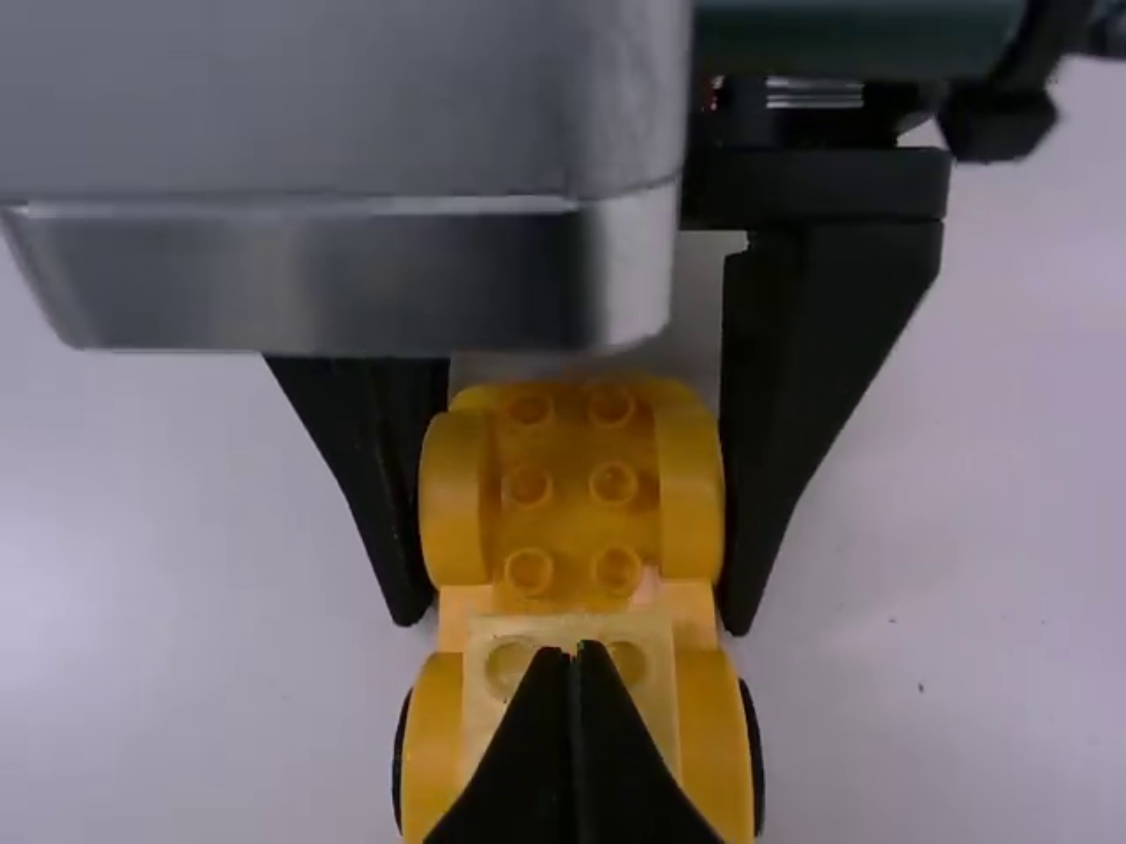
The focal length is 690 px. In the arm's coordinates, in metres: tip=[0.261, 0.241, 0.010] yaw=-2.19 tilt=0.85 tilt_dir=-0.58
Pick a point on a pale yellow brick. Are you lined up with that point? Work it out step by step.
Pale yellow brick: at (653, 677)
Where the gripper would land if lowered straight down: (582, 694)
Error right in the picture ≈ 0.012 m
Error up in the picture ≈ 0.001 m
Picture right, in the arm's axes = (cos(yaw), sin(yaw)) = (cos(-2.19), sin(-2.19)) = (-0.580, -0.814)
Picture up, in the arm's axes = (-sin(yaw), cos(yaw)) = (0.814, -0.580)
Move = error right × picture right + error up × picture up = 0.012 × (-0.580, -0.814) + 0.001 × (0.814, -0.580) = (-0.006, -0.010) m
New position = tip + move = (0.261, 0.241) + (-0.006, -0.010) = (0.255, 0.231) m
Length of the move = √((-0.006)² + (-0.010)²) = 0.012 m
Lined up (within 0.02 m)? 0.012 < 0.02, so yes
